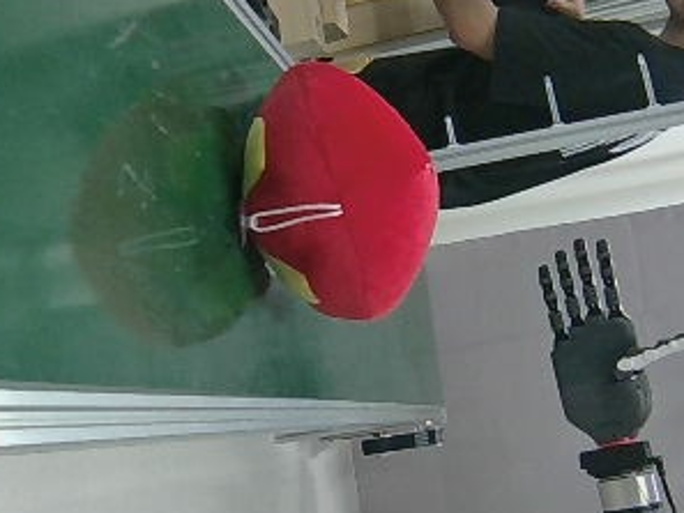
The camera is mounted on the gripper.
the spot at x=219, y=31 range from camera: 0.6 m.
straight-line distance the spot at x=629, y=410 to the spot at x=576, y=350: 0.1 m.
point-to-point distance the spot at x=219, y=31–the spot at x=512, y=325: 1.2 m.
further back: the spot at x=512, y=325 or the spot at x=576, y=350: The spot at x=512, y=325.
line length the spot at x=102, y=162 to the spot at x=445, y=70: 1.7 m.
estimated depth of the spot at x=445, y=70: 2.1 m.
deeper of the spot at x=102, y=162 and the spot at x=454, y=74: The spot at x=454, y=74.
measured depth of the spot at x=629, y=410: 1.4 m.
